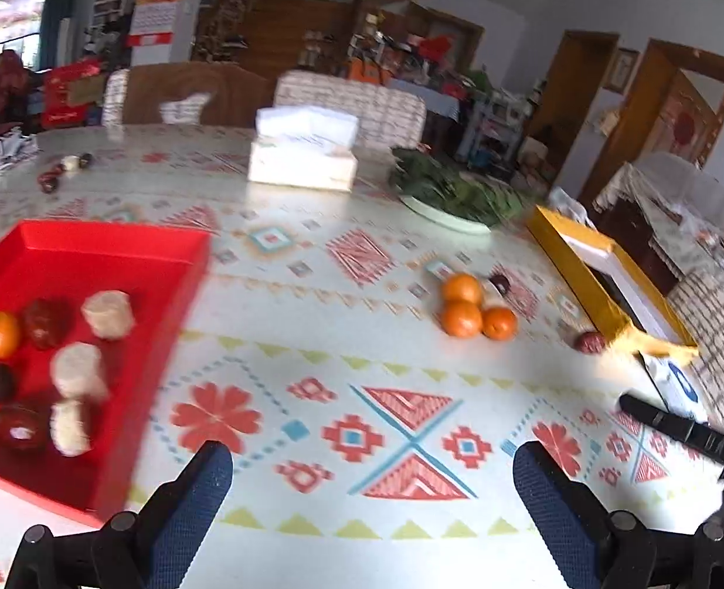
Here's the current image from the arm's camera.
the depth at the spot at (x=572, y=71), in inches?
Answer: 106.2 inches
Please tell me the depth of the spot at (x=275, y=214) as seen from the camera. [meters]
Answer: 0.399 meters
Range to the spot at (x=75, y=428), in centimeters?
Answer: 13.3 centimeters
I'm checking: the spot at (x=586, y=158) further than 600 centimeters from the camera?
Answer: Nope
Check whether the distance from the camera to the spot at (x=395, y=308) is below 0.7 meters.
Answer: Yep
